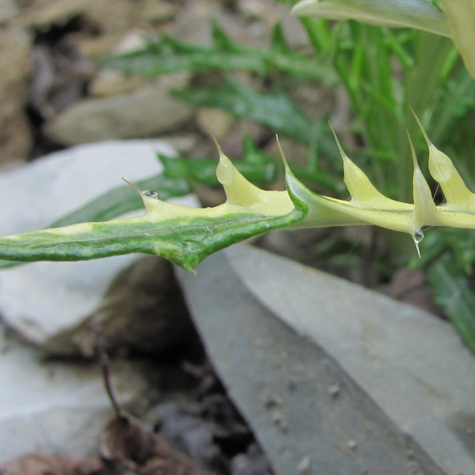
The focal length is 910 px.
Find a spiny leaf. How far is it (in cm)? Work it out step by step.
Location: (217, 58)
Edges: (101, 59), (334, 73)
Apparent span = sqrt((334 - 101)**2 + (73 - 59)**2) = 233 px
Real span ~ 6.9 cm
Distance from the camera = focal length * real span / apparent span = 910 * 6.9 / 233 = 26.9 cm
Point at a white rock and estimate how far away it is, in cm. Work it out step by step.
Location: (69, 285)
Edges: (22, 167), (117, 344)
Apparent span = sqrt((117 - 22)**2 + (344 - 167)**2) = 201 px
Real span ~ 5.3 cm
Distance from the camera = focal length * real span / apparent span = 910 * 5.3 / 201 = 24.0 cm
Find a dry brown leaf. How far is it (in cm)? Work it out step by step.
Location: (53, 471)
Edges: (2, 469), (101, 471)
Apparent span = sqrt((101 - 2)**2 + (471 - 469)**2) = 99 px
Real span ~ 2.2 cm
Distance from the camera = focal length * real span / apparent span = 910 * 2.2 / 99 = 20.2 cm
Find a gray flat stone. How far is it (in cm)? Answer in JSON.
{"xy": [347, 386], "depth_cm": 19.5}
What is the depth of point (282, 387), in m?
0.205
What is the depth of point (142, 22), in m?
0.357
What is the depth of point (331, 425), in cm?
19.5
